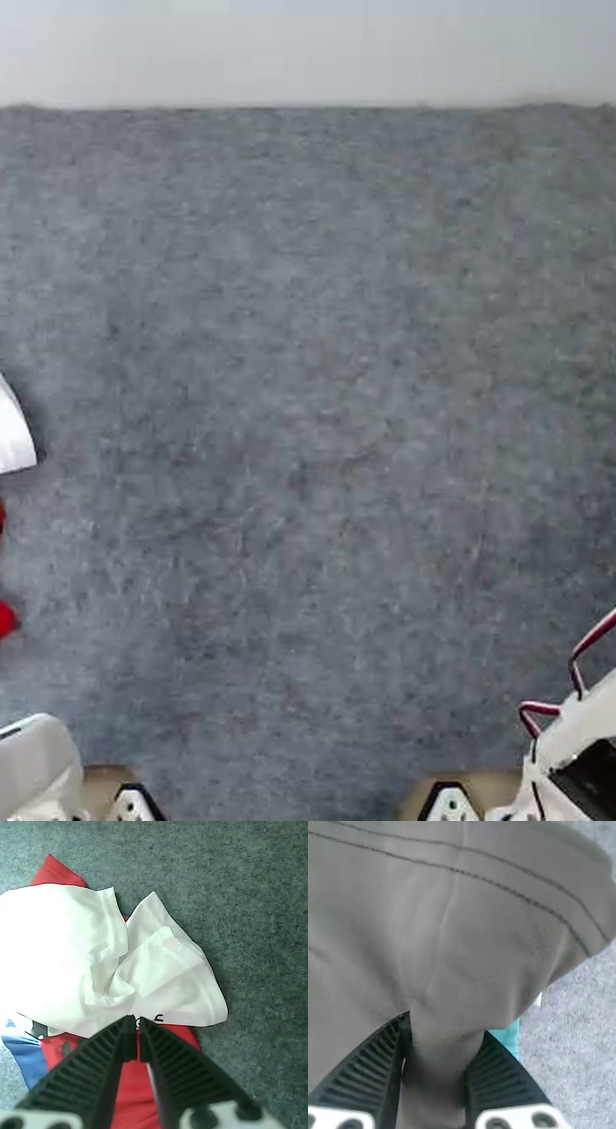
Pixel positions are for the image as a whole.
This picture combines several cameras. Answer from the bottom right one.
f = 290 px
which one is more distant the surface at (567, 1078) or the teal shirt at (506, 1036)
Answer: The surface at (567, 1078)
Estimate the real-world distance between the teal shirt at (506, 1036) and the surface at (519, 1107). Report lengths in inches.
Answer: 5.4 inches
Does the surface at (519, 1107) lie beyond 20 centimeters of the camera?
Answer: No
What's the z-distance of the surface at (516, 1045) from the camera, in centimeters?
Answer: 22.4 centimeters
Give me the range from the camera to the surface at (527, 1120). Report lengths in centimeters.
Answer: 7.4 centimeters
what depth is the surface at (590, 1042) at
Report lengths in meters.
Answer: 0.257 meters
